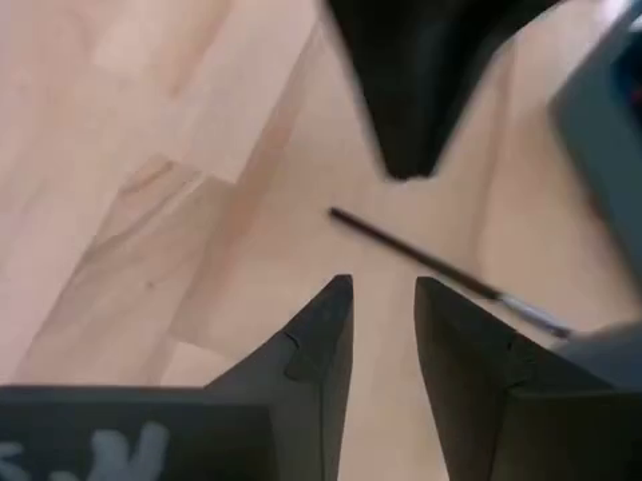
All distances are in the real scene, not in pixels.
The spot at column 347, row 233 to the spot at column 151, row 126, how far? Roughly is fine.
0.11 m
What's the distance from my viewpoint to the spot at column 149, row 88? Roughly is fine.
0.22 m
What depth does the camera see the spot at column 458, row 154 at? Roughly is fine.
0.26 m
How far away from the viewer does the spot at column 347, row 233 sit? Roughly is fine.
0.22 m
I'm trying to tell which is farther from the camera, the spot at column 364, row 461 or the spot at column 151, row 126.
The spot at column 151, row 126
what is distance of the spot at column 147, row 234 to the camera
Roughly is fine.
0.20 m
Depth to the spot at column 189, row 156, please. Roughly is fine.
0.22 m
